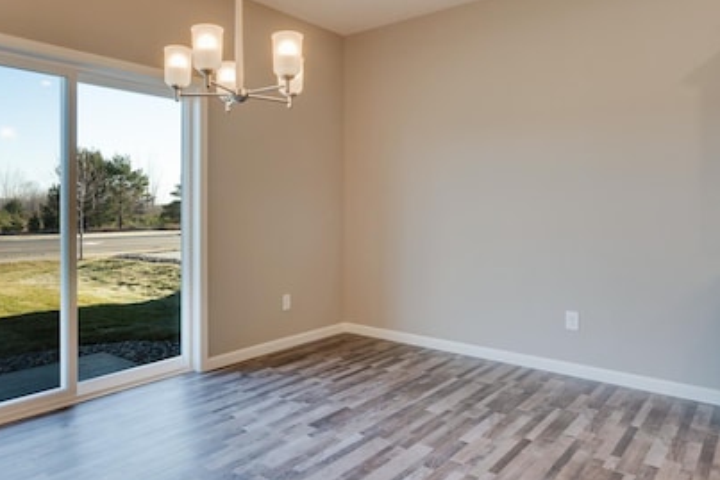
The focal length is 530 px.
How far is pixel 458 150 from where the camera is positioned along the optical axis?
15.0ft

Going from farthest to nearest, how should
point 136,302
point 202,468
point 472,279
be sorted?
point 472,279 > point 136,302 > point 202,468

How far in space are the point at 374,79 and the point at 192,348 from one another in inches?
115

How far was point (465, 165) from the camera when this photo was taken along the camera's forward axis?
4.53 m

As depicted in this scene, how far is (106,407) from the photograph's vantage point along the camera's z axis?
3122 mm

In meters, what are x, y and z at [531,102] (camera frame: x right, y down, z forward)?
(1.28, -1.05, 4.20)

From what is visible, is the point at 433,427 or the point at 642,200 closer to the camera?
the point at 433,427

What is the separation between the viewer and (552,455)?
2821mm

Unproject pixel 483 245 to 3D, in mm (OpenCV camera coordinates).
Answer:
(969, 35, 4462)

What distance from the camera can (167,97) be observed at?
3.65m

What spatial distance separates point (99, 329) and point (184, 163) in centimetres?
131

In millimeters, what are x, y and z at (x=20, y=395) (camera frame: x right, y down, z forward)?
(-2002, 919, 2959)

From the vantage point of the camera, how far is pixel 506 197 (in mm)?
4345

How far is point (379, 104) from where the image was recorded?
497cm

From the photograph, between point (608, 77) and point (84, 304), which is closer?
point (84, 304)

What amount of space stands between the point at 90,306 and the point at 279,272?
1.65 m

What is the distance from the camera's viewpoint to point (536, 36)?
13.6 ft

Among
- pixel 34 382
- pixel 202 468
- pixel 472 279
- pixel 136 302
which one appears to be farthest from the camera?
pixel 472 279

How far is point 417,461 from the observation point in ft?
8.79

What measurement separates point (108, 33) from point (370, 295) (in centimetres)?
315

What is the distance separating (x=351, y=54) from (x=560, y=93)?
1990 mm

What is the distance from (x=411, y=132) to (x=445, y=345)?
1.86 m

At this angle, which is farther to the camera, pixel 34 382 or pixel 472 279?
pixel 472 279
